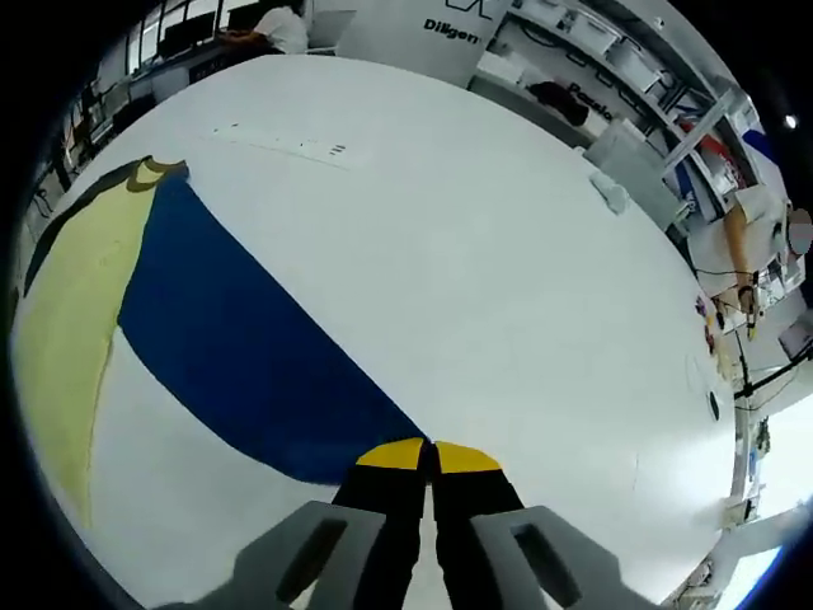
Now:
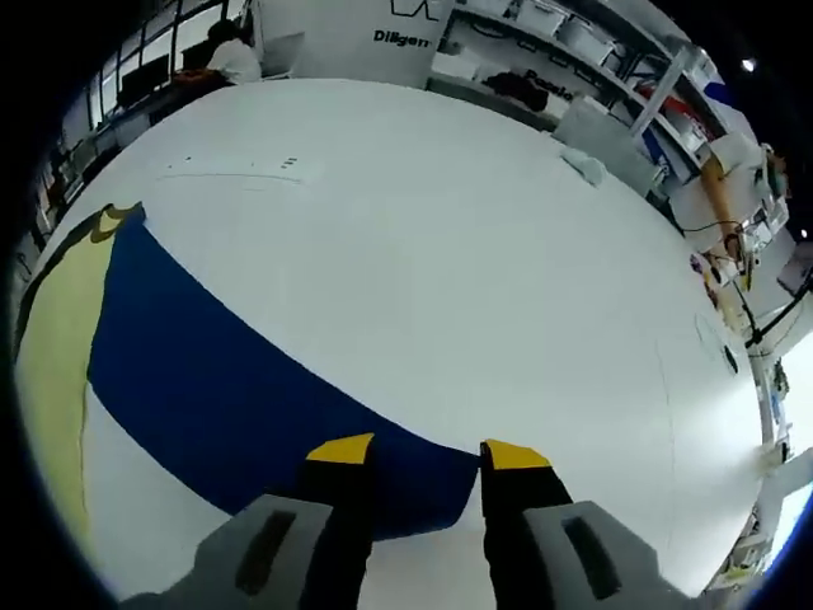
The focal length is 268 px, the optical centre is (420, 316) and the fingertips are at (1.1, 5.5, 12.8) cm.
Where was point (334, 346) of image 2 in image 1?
[365, 330]
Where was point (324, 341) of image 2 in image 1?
[357, 324]
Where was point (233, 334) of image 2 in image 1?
[275, 307]
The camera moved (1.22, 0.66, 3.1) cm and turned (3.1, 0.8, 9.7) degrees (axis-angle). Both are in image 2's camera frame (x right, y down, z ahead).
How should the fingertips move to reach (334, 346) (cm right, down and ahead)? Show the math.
Same point in image 1: (365, 330)
Lens distortion: small
With the camera's turn undone = (365, 330) rotated by (-3.1, -0.8, -9.7) degrees = (365, 354)
Shift in x = 365 − 334 = 31 px
Pixels from centre = 365 − 420 = -55 px
Depth = (focal length × move right − pixels from centre × move ahead) / shift = (268 × 1.22 − (-55) × 3.1) / 31 = (326.96 − (-170.5)) / 31 = 497.46 / 31 = 16.0 cm
Right of the camera ≈ -5.3 cm
Down from the camera ≈ 1.8 cm
Offset = (right, down, depth) − fingertips = (-5.3, 1.8, 16.0) − (1.1, 5.5, 12.8) = (-6.4, -3.7, 3.2) cm
Between the fingers? no
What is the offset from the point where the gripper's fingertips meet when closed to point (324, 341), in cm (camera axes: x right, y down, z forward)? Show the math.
Same point in image 1: (357, 324)
Lens distortion: small
With the camera's turn undone = (357, 324) rotated by (-3.1, -0.8, -9.7) degrees = (356, 349)
Shift in x = 356 − 324 = 32 px
Pixels from centre = 356 − 420 = -64 px
Depth = (focal length × move right − pixels from centre × move ahead) / shift = (268 × 1.22 − (-64) × 3.1) / 32 = (326.96 − (-198.4)) / 32 = 525.36 / 32 = 16.4 cm
Right of the camera ≈ -6.1 cm
Down from the camera ≈ 1.6 cm
Offset = (right, down, depth) − fingertips = (-6.1, 1.6, 16.4) − (1.1, 5.5, 12.8) = (-7.2, -3.9, 3.6) cm
Between the fingers? no
